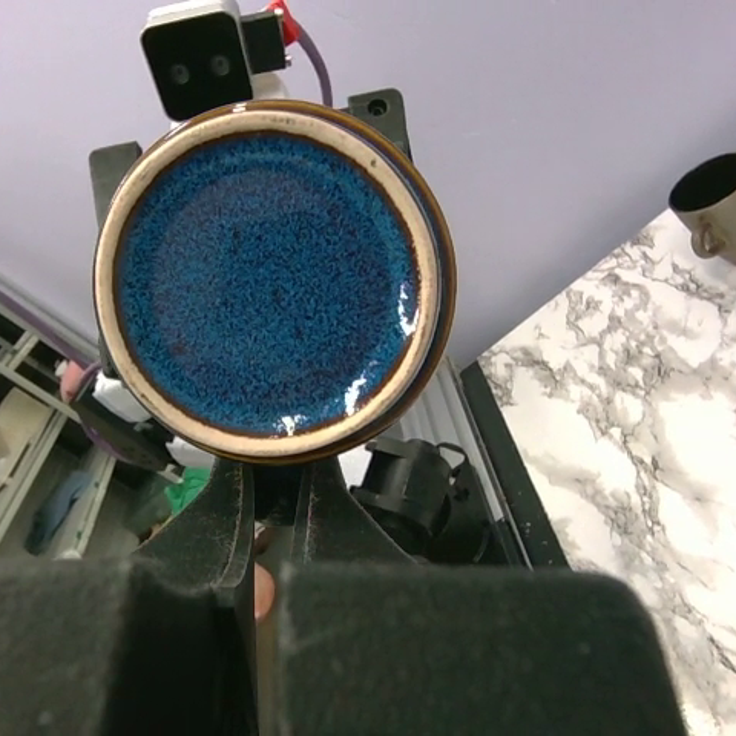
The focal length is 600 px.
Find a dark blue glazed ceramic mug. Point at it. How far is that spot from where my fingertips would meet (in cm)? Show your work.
Where the fingertips would meet: pixel (287, 451), depth ~ 14.9 cm
Dark blue glazed ceramic mug: pixel (275, 261), depth ~ 9.5 cm
Ahead = object depth - fingertip depth = 9.5 - 14.9 = -5.4 cm
Right of the fingertips ~ 0.0 cm
Down from the fingertips ~ -3.7 cm
Total distance = sqrt(ahead**2 + right**2 + down**2) = sqrt((-5.4)**2 + 0.0**2 + (-3.7)**2) = 6.5 cm
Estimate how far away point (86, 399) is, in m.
0.535
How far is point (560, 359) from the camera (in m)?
0.650
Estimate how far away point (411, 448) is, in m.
0.528
